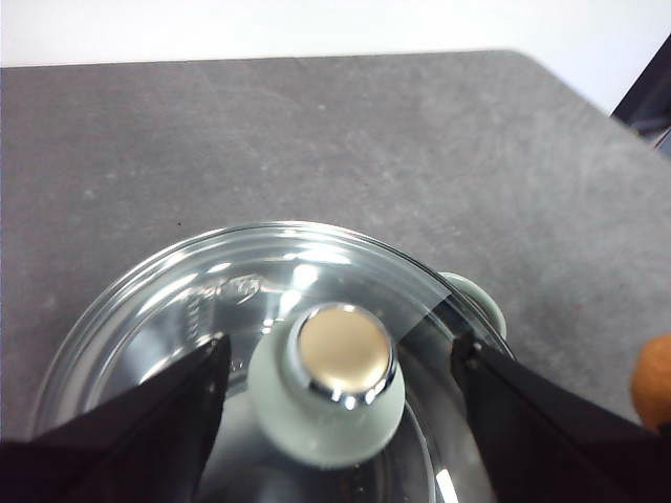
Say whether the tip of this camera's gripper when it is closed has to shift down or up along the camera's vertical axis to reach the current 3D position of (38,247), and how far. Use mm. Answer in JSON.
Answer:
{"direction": "up", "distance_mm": 31}

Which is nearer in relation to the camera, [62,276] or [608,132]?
[62,276]

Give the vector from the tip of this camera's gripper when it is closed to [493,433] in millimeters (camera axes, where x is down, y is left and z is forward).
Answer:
(13, -33, -27)

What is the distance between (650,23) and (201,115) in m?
1.09

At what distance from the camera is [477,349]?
11.5 centimetres

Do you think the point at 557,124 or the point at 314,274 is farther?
the point at 557,124

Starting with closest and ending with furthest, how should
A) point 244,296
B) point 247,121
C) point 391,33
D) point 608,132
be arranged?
1. point 244,296
2. point 247,121
3. point 391,33
4. point 608,132

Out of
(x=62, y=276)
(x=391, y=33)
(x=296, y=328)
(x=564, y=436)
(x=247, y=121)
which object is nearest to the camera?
(x=564, y=436)

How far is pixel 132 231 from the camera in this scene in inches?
17.66

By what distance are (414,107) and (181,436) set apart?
703mm

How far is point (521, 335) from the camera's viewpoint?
0.48 meters

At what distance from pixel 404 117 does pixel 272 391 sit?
0.58 meters

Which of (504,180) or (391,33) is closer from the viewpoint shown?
(504,180)

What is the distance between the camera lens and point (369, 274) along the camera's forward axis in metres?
0.32

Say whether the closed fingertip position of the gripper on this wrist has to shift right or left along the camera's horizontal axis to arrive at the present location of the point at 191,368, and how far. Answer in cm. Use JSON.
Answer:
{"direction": "left", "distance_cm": 3.4}

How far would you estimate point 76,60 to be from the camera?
0.57 m

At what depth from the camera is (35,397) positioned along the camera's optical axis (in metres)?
0.34

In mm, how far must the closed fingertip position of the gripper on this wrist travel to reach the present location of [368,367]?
64

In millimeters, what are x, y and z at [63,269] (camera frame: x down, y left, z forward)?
(15, 237, 406)

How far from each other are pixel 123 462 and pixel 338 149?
1.846 ft

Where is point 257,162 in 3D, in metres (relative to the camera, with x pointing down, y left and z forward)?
(-0.105, 0.101, 0.556)

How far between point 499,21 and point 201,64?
55.7 cm

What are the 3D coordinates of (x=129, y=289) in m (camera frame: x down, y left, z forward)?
(0.020, 0.112, 0.251)

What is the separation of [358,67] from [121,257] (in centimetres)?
51.1

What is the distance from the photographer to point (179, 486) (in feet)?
0.32

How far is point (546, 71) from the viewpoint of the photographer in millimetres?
970

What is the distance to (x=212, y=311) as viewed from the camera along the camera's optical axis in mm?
295
